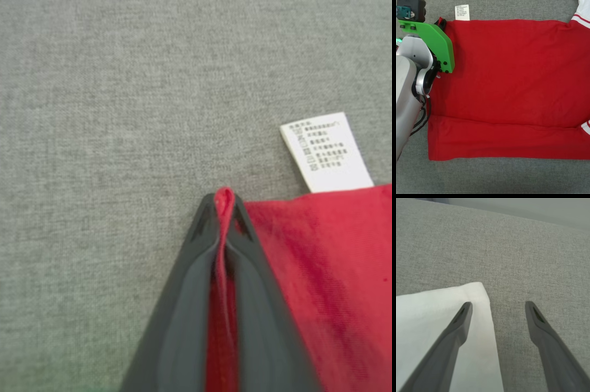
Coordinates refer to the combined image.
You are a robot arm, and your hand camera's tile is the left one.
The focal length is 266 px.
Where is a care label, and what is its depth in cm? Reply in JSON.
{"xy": [327, 152], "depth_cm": 9.6}
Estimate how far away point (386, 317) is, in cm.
8.2
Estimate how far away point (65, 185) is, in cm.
8.9
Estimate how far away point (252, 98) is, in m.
0.10
